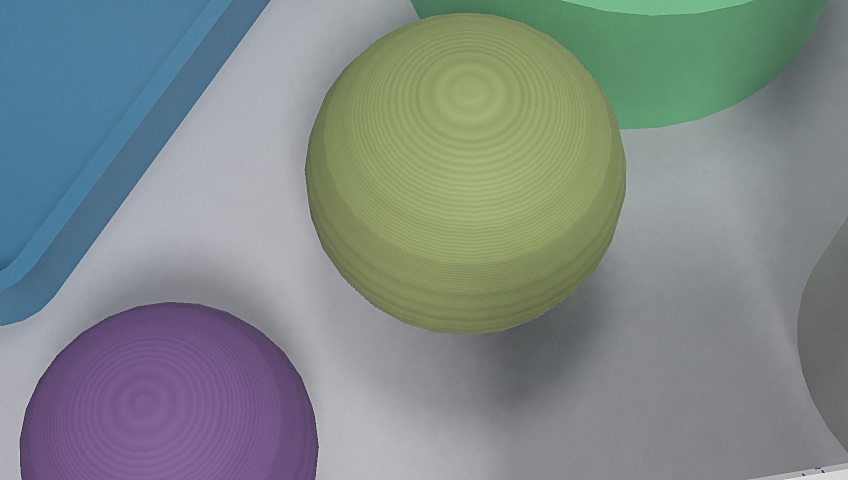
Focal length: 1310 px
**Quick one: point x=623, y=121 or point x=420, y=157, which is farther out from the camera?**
Point x=623, y=121

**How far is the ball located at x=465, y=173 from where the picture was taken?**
24.1 cm

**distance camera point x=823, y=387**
28.0 cm

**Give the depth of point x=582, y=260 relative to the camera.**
25.8 cm

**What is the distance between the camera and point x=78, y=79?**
32.0 cm

